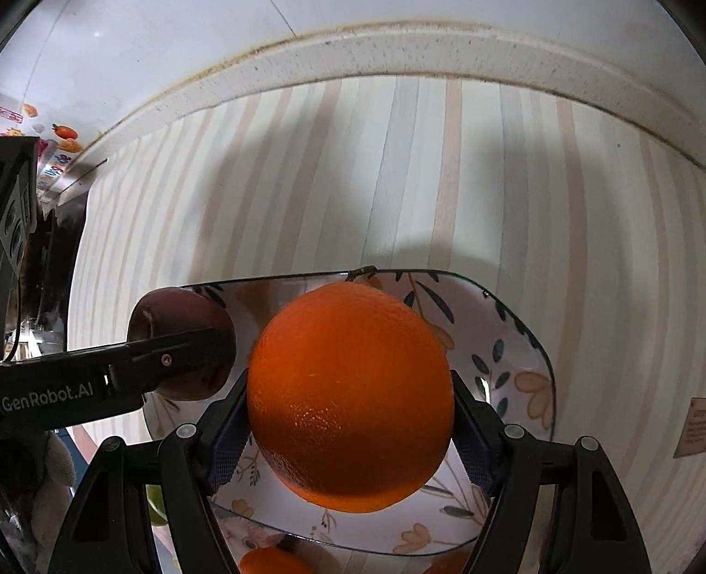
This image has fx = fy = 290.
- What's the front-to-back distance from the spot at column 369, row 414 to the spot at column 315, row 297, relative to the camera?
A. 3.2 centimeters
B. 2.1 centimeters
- B
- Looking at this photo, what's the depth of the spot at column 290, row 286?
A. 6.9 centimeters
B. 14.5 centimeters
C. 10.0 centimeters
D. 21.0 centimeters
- B
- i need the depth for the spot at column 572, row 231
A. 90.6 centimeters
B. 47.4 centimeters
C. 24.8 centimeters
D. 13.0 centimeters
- D
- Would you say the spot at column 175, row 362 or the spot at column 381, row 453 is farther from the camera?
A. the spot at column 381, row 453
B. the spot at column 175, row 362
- B
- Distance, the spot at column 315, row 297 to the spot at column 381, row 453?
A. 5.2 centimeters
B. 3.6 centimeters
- A
